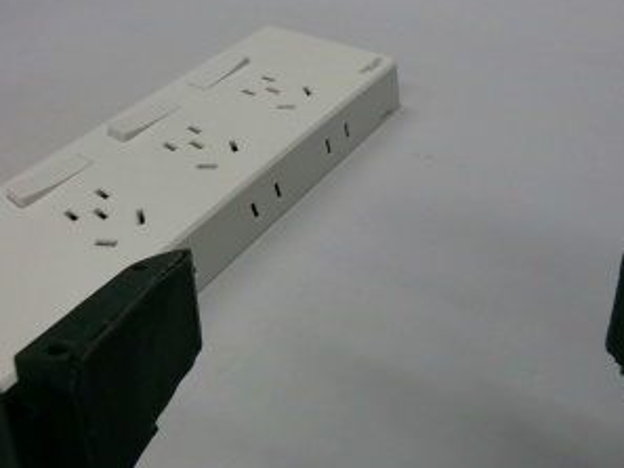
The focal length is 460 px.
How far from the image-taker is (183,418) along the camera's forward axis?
5.35 inches

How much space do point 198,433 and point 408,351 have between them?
6.5 centimetres

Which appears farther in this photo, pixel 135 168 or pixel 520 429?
pixel 135 168

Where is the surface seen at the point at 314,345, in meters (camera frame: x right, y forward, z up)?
(0.001, 0.144, -0.035)

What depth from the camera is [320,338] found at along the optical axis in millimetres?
145

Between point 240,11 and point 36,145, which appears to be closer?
point 36,145

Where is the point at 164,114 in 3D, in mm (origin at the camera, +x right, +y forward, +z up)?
(-62, 204, 51)

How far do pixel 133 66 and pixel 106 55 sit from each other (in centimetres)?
3.2

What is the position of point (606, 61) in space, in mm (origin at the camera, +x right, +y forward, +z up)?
(150, 218, 88)

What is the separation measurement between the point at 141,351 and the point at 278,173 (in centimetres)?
11.0

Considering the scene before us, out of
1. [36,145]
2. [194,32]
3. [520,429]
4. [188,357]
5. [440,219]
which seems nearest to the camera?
[188,357]

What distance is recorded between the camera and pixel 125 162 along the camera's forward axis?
0.607 ft

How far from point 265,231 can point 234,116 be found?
0.171 feet

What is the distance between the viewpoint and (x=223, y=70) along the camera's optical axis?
22.2 centimetres

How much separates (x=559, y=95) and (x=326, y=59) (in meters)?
0.112

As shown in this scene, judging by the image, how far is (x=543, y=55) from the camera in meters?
0.231

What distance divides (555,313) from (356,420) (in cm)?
6.9

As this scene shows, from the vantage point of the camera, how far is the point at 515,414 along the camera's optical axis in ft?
0.387

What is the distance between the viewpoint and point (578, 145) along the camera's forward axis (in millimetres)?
181

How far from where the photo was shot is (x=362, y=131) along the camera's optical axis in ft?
0.671

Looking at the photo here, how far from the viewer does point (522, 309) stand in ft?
0.452

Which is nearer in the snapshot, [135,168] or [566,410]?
[566,410]

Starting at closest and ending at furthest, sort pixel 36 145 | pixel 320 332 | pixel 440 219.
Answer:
pixel 320 332
pixel 440 219
pixel 36 145
